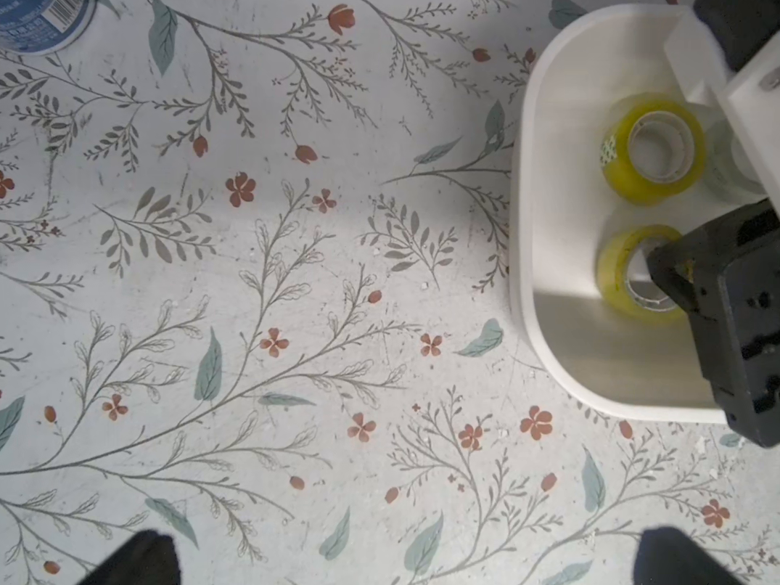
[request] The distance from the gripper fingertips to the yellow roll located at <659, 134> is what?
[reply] 24.6 centimetres
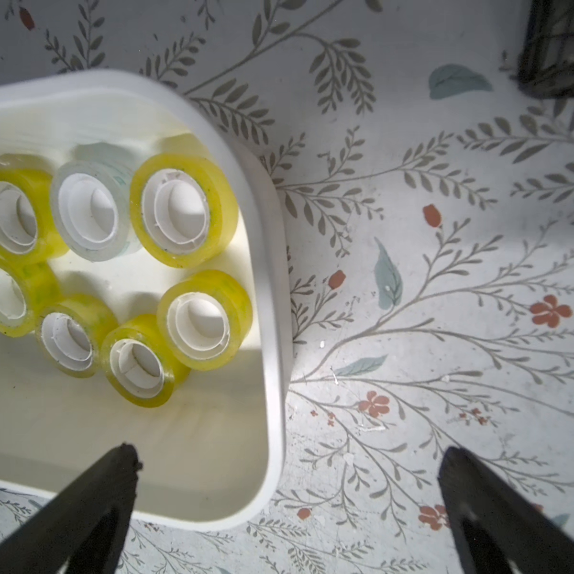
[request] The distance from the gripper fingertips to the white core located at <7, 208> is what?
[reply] 20.4 centimetres
